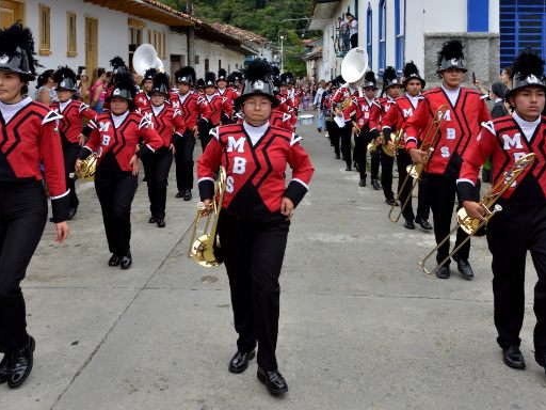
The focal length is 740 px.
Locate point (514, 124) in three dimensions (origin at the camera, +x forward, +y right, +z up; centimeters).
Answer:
(473, 152, 51)

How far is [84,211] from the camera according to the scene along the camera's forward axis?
1057 centimetres

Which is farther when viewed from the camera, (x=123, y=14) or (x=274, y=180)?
(x=123, y=14)

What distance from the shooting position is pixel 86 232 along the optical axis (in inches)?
359

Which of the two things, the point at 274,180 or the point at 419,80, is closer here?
the point at 274,180

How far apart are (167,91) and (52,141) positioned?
18.0ft

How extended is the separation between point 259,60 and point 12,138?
5.14 ft

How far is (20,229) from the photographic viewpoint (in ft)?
14.4

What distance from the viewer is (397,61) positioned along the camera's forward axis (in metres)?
19.7

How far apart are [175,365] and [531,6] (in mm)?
14740

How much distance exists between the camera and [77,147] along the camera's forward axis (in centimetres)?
961

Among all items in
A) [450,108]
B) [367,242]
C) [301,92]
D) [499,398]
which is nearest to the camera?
[499,398]

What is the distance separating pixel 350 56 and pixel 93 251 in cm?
1164

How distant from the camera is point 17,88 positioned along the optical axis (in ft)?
14.7

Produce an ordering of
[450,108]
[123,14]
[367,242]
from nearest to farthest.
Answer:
[450,108], [367,242], [123,14]

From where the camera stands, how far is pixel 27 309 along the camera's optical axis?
232 inches

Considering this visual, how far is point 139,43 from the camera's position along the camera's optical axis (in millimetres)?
23103

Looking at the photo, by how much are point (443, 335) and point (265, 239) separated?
5.65ft

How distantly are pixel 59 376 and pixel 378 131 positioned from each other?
822 centimetres

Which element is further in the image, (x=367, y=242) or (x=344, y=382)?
(x=367, y=242)

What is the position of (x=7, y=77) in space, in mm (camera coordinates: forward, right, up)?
(4433, -1594, 767)

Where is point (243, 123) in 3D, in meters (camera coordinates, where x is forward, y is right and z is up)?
(4.52, -0.18, 0.50)

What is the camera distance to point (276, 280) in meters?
4.37
